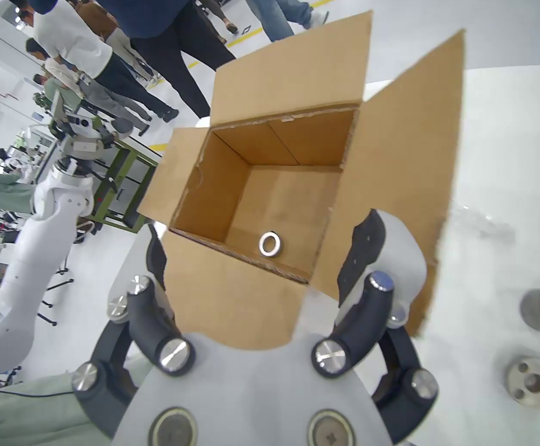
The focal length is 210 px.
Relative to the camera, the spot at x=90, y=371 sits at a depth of 6cm.
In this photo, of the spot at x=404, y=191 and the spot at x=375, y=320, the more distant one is the spot at x=404, y=191.
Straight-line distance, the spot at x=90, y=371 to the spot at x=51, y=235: 50cm.
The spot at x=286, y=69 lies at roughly 31cm from the camera.
